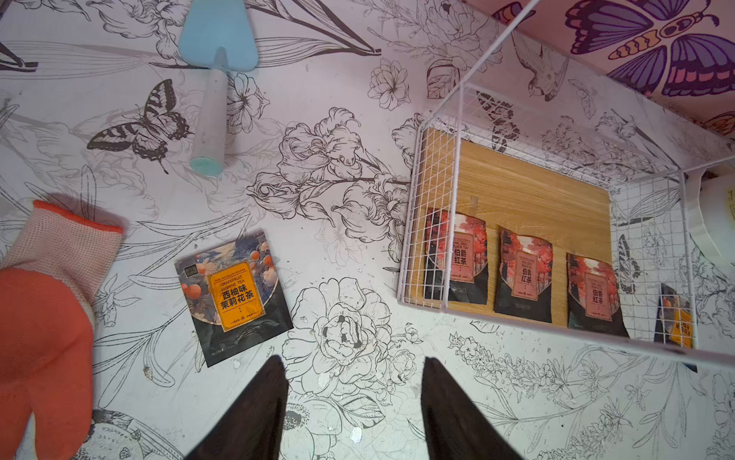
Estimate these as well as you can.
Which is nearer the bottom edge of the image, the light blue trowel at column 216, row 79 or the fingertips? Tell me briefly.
The fingertips are closer to the bottom edge than the light blue trowel at column 216, row 79.
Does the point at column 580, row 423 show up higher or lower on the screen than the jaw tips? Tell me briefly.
In the frame, the point at column 580, row 423 appears lower than the jaw tips.
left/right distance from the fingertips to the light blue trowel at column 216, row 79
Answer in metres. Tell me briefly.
Probably 0.133 metres to the left.
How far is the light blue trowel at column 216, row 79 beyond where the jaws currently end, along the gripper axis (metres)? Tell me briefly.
About 0.217 metres.
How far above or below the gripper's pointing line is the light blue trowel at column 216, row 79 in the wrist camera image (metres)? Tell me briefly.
A correction of 0.093 metres up.
